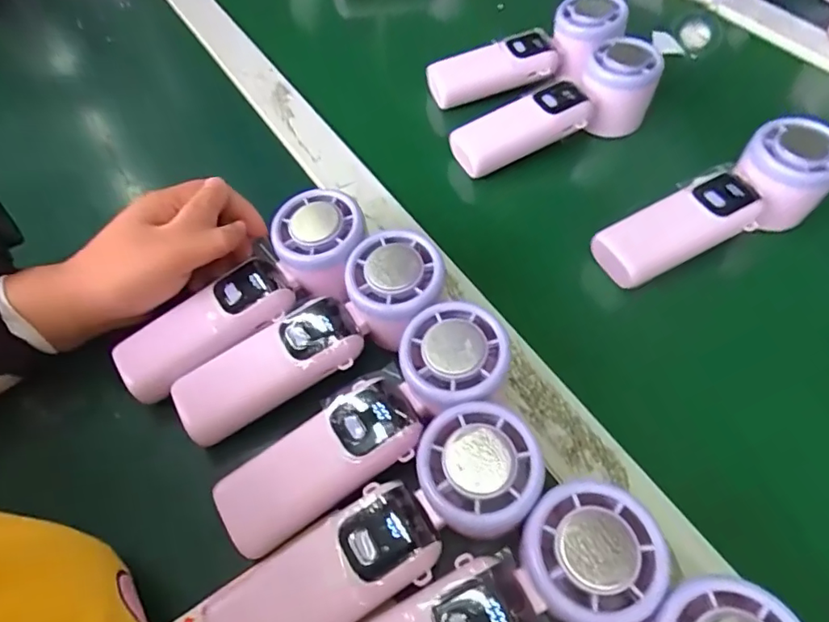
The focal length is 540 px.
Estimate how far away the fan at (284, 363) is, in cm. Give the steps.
Edges: (181, 423), (365, 316)
True size ≈ 12.1 cm
Apparent size = √((365 − 181)² + (423 − 316)²) = 213 px
Distance = focal length × true size / apparent size = 540 × 12.1 / 213 = 30.7 cm
